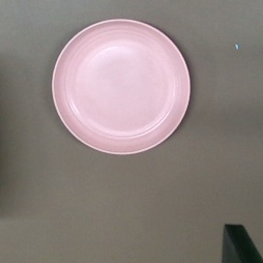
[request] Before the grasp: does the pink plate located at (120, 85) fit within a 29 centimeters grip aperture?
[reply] Yep
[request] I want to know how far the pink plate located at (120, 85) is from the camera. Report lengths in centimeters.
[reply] 59.8 centimeters from the camera.
